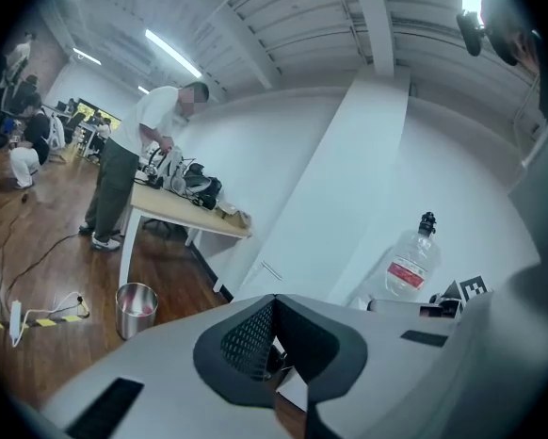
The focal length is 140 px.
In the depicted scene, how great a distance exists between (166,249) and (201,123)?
11.672 ft

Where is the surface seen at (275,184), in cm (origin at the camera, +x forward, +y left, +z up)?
(139.1, -1.3, 35.3)

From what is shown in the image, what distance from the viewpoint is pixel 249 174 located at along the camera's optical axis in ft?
5.346

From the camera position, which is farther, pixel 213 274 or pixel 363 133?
pixel 213 274

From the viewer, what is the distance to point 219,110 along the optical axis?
283.8 centimetres

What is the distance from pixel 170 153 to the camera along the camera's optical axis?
3.366ft

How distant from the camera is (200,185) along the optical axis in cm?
152.8

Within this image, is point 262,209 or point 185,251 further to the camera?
point 185,251

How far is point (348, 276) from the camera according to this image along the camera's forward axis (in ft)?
2.891

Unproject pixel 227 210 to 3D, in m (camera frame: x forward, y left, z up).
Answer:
(1.263, 0.425, 0.082)

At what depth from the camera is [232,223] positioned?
1286 millimetres

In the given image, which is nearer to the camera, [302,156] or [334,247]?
[334,247]

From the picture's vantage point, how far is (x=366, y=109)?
83.7 cm

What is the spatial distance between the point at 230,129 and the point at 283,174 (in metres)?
1.691

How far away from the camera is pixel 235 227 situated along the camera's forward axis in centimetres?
130.4

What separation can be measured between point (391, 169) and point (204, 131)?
3683 mm

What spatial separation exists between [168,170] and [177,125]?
16.905ft
